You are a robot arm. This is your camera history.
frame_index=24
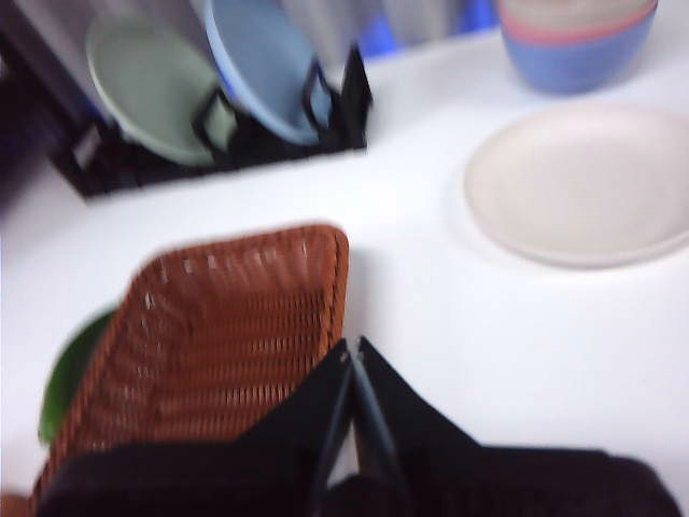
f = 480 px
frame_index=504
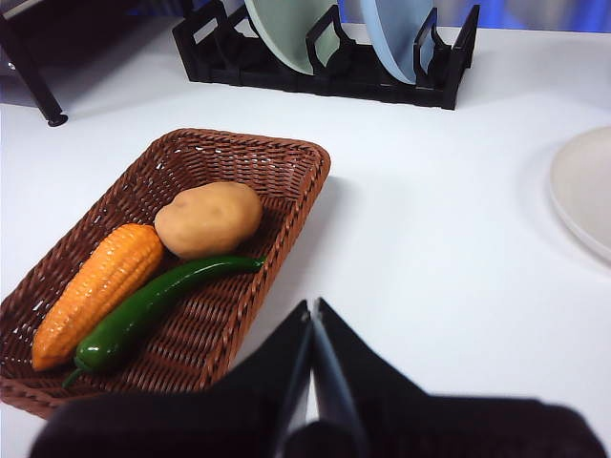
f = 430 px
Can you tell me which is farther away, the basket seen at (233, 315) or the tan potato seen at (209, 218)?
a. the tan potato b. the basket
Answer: a. the tan potato
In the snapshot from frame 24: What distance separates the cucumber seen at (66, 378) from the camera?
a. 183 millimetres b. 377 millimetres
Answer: b. 377 millimetres
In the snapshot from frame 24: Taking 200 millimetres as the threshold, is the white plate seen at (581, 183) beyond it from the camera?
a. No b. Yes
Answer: b. Yes
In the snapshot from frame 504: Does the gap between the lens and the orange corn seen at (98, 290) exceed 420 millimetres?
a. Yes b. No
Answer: b. No
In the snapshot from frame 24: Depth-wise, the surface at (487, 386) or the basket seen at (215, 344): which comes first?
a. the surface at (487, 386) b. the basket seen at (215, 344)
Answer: a. the surface at (487, 386)
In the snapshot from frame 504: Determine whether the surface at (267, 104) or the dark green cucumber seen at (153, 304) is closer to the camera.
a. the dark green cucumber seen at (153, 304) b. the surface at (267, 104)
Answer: a. the dark green cucumber seen at (153, 304)
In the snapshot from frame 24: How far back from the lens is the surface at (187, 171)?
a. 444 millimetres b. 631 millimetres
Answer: b. 631 millimetres
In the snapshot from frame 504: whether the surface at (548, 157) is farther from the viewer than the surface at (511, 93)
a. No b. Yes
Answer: a. No
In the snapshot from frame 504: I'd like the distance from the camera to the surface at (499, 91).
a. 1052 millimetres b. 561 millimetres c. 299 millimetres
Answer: b. 561 millimetres
